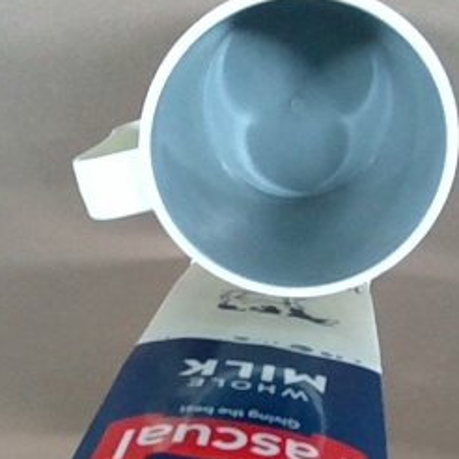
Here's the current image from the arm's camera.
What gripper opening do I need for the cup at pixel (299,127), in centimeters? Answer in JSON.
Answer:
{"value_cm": 8.1}
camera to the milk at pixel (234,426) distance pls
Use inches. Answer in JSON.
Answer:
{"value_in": 5.6}
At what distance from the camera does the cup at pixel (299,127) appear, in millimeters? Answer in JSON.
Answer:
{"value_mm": 273}
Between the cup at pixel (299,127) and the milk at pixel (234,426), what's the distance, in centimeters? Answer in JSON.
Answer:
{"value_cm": 16.3}
